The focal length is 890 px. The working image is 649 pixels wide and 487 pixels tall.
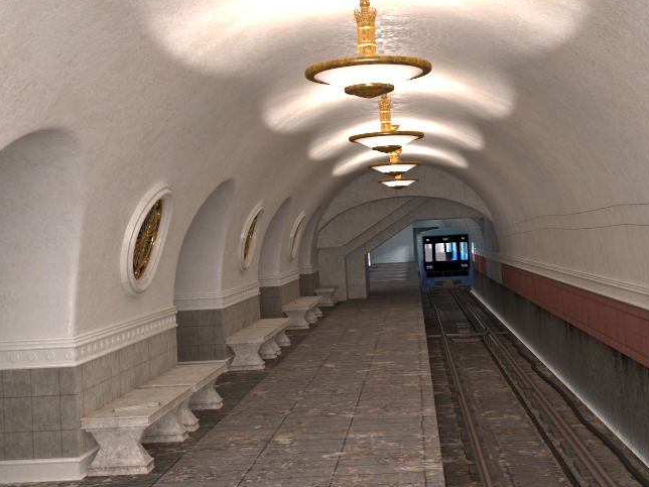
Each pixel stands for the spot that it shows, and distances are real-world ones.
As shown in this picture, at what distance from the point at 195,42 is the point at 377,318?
583 inches

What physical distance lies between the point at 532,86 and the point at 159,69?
4.33 meters

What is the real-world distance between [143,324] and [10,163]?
3.08m

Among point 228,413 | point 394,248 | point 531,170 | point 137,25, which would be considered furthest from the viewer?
point 394,248

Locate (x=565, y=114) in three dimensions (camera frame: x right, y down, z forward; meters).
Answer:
(2.68, -1.43, 9.73)

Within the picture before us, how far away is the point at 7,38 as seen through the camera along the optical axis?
505 centimetres

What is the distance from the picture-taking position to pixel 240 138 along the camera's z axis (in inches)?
443

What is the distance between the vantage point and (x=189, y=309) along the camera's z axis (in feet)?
45.8

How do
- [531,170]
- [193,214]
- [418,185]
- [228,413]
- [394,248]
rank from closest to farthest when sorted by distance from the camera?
[228,413] < [193,214] < [531,170] < [418,185] < [394,248]

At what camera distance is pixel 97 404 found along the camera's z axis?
8441 millimetres

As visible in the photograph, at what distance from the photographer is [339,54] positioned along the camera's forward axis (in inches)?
383

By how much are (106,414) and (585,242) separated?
774cm

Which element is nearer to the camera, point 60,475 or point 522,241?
point 60,475

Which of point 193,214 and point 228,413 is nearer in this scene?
point 228,413

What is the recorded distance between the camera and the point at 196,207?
11368 millimetres

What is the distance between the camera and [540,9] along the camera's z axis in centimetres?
691

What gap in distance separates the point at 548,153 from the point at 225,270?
17.4ft

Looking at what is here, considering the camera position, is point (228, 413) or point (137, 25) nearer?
point (137, 25)

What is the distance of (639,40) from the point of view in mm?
6237

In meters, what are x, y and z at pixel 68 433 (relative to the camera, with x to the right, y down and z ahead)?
(-2.21, 1.63, 7.95)

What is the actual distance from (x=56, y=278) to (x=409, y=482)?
137 inches

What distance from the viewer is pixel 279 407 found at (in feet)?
35.1

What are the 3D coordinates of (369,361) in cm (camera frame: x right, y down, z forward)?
(71, 185, 1414)
